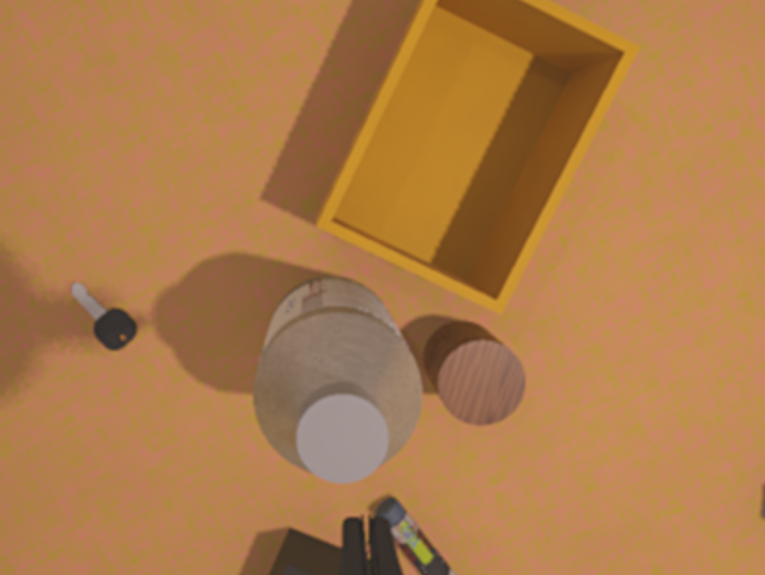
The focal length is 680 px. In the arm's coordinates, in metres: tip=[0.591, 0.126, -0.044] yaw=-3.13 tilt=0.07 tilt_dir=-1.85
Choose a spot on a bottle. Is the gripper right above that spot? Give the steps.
Bottle: pixel (335, 381)
Where the gripper would land: (355, 454)
Offset right in the picture ~ -0.006 m
Offset up in the picture ~ 0.020 m
Picture right, in the arm's axes = (cos(yaw), sin(yaw)) = (cos(-3.13), sin(-3.13)) = (-1.000, -0.012)
Picture up, in the arm's axes = (-sin(yaw), cos(yaw)) = (0.012, -1.000)
Move = offset right * picture right + offset up * picture up = -0.006 * (-1.000, -0.012) + 0.020 * (0.012, -1.000) = (0.006, -0.020) m
New position = tip + move = (0.591, 0.126) + (0.006, -0.020) = (0.597, 0.106) m
Distance to move = sqrt(0.006**2 + (-0.020)**2) = 0.021 m
Lined up (within 0.02 m)? 0.021 >= 0.02, so no
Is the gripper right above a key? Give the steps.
Key: pixel (108, 320)
Where the gripper would land: (355, 454)
Offset right in the picture ~ -0.122 m
Offset up in the picture ~ 0.015 m
Picture right, in the arm's axes = (cos(yaw), sin(yaw)) = (cos(-3.13), sin(-3.13)) = (-1.000, -0.012)
Picture up, in the arm's axes = (-sin(yaw), cos(yaw)) = (0.012, -1.000)
Move = offset right * picture right + offset up * picture up = -0.122 * (-1.000, -0.012) + 0.015 * (0.012, -1.000) = (0.122, -0.014) m
New position = tip + move = (0.591, 0.126) + (0.122, -0.014) = (0.713, 0.112) m
Distance to move = sqrt(0.122**2 + (-0.014)**2) = 0.123 m
Lined up (within 0.02 m)? 0.123 >= 0.02, so no
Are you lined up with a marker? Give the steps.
Marker: pixel (427, 560)
Where the gripper would land: (355, 454)
Offset right in the picture ~ 0.047 m
Offset up in the picture ~ -0.114 m
Picture right, in the arm's axes = (cos(yaw), sin(yaw)) = (cos(-3.13), sin(-3.13)) = (-1.000, -0.012)
Picture up, in the arm's axes = (-sin(yaw), cos(yaw)) = (0.012, -1.000)
Move = offset right * picture right + offset up * picture up = 0.047 * (-1.000, -0.012) + (-0.114) * (0.012, -1.000) = (-0.048, 0.113) m
New position = tip + move = (0.591, 0.126) + (-0.048, 0.113) = (0.543, 0.239) m
Distance to move = sqrt((-0.048)**2 + 0.113**2) = 0.123 m
Lined up (within 0.02 m)? 0.123 >= 0.02, so no
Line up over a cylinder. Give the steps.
Cylinder: pixel (473, 373)
Where the gripper would land: (355, 454)
Offset right in the picture ~ 0.062 m
Offset up in the picture ~ -0.002 m
Picture right, in the arm's axes = (cos(yaw), sin(yaw)) = (cos(-3.13), sin(-3.13)) = (-1.000, -0.012)
Picture up, in the arm's axes = (-sin(yaw), cos(yaw)) = (0.012, -1.000)
Move = offset right * picture right + offset up * picture up = 0.062 * (-1.000, -0.012) + (-0.002) * (0.012, -1.000) = (-0.062, 0.001) m
New position = tip + move = (0.591, 0.126) + (-0.062, 0.001) = (0.529, 0.127) m
Distance to move = sqrt((-0.062)**2 + 0.001**2) = 0.062 m
Already lined up (within 0.02 m)? 0.062 >= 0.02, so no
